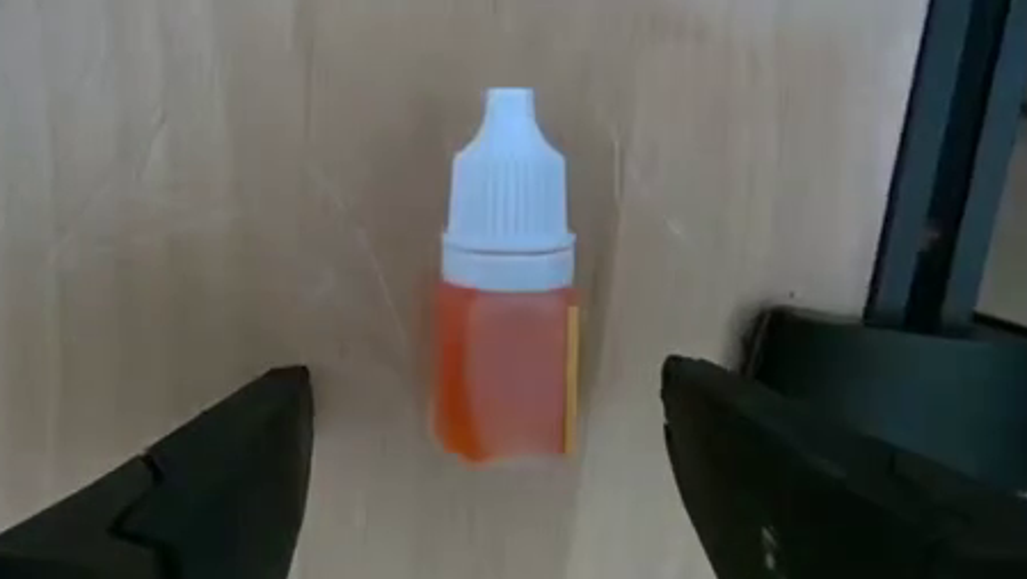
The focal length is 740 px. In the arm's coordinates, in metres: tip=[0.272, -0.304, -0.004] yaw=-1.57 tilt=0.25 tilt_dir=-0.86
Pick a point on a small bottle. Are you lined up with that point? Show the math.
Small bottle: at (506, 310)
Where the gripper would land: (481, 379)
Error right in the image ≈ 0.000 m
Error up in the image ≈ 0.013 m
Image right, in the arm's axes = (cos(yaw), sin(yaw)) = (cos(-1.57), sin(-1.57)) = (0.001, -1.000)
Image up, in the arm's axes = (-sin(yaw), cos(yaw)) = (1.000, 0.001)
Move = error right * image right + error up * image up = 0.000 * (0.001, -1.000) + 0.013 * (1.000, 0.001) = (0.013, 0.000) m
Goal = tip + move = (0.272, -0.304) + (0.013, 0.000) = (0.285, -0.304) m
Length of the move = sqrt(0.013^2 + 0.000^2) = 0.013 m
Lined up (within 0.02 m)? 0.013 < 0.02, so yes
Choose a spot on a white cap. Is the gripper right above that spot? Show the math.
White cap: at (506, 239)
Where the gripper would land: (481, 379)
Error right in the image ≈ 0.000 m
Error up in the image ≈ 0.023 m
Image right, in the arm's axes = (cos(yaw), sin(yaw)) = (cos(-1.57), sin(-1.57)) = (0.001, -1.000)
Image up, in the arm's axes = (-sin(yaw), cos(yaw)) = (1.000, 0.001)
Move = error right * image right + error up * image up = 0.000 * (0.001, -1.000) + 0.023 * (1.000, 0.001) = (0.023, 0.000) m
Goal = tip + move = (0.272, -0.304) + (0.023, 0.000) = (0.295, -0.304) m
Length of the move = sqrt(0.023^2 + 0.000^2) = 0.023 m
Lined up (within 0.02 m)? 0.023 >= 0.02, so no
